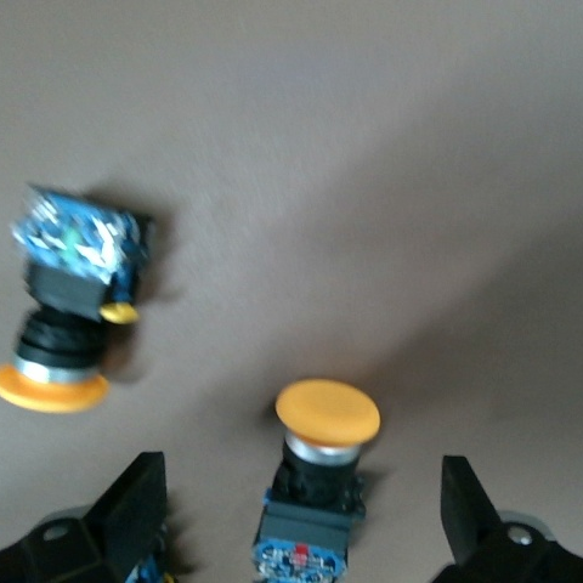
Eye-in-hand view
**Question:** Is a small rightward camera yaw a good way to centre the orange-yellow button at pixel x=47, y=397?
**Answer:** no

**Question:** If this camera image were flipped horizontally twice, which side of the yellow button at pixel x=328, y=413 would the orange-yellow button at pixel x=47, y=397 be on: left or right?
**Answer:** left

